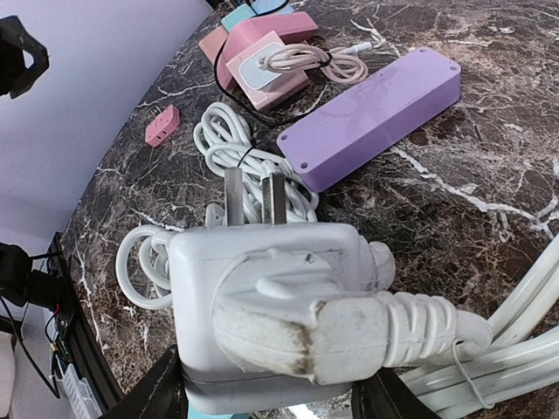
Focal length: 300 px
- farther from camera (pixel column 154, row 113 vs pixel column 397, row 88): pixel column 154, row 113
- farther from camera (pixel column 233, row 243 vs pixel column 76, row 109): pixel column 76, row 109
- farther from camera (pixel column 234, row 244 vs pixel column 315, row 79): pixel column 315, row 79
- pixel column 370, row 177 z distance from camera: 22 cm
- Euclidean distance pixel column 76, row 109 to pixel column 397, row 88: 62 cm
- Distance (pixel column 315, row 79, pixel column 234, row 244): 28 cm
- point-to-point distance pixel column 370, row 177–pixel column 154, row 113: 44 cm
